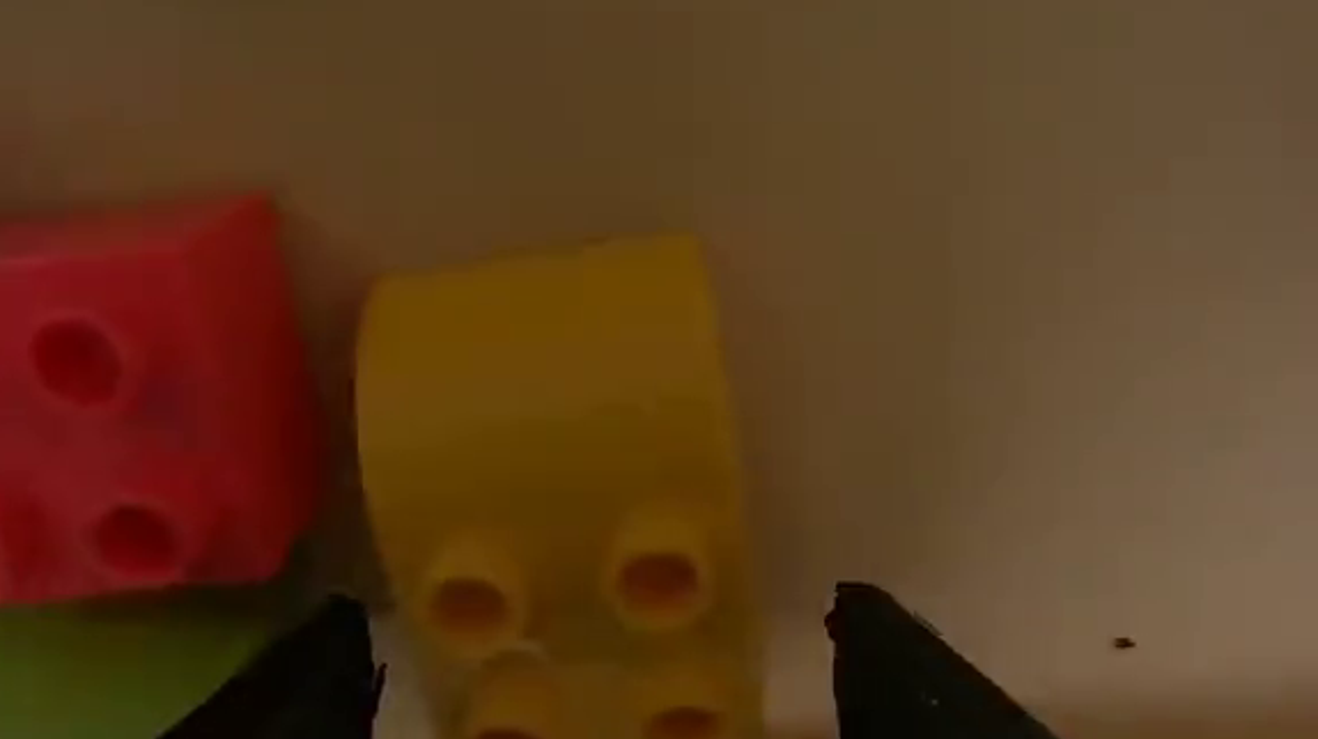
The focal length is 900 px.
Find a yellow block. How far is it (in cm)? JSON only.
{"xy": [549, 448], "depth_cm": 7.7}
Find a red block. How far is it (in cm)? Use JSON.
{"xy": [86, 418], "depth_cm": 7.2}
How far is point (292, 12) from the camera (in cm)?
8.1
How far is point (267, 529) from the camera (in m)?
0.079
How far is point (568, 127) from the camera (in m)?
0.085
